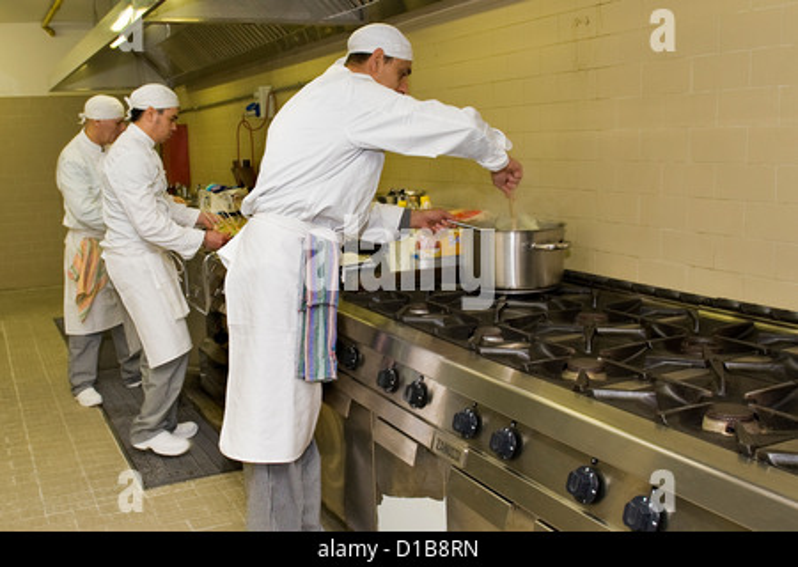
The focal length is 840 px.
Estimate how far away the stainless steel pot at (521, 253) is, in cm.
263.9
